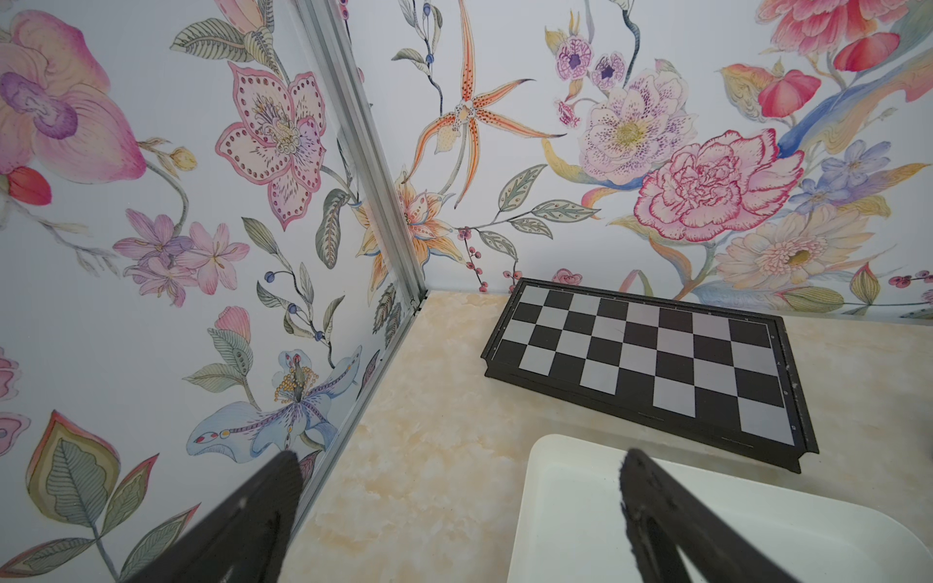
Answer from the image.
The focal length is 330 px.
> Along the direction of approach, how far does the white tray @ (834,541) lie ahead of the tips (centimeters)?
8.1 centimetres
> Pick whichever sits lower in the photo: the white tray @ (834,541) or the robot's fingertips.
the white tray @ (834,541)
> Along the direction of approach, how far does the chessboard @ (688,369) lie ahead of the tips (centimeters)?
21.1 centimetres
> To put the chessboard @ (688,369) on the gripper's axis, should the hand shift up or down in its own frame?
down
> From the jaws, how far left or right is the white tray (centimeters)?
29.2 centimetres right
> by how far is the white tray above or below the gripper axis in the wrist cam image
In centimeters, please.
19.7 centimetres down
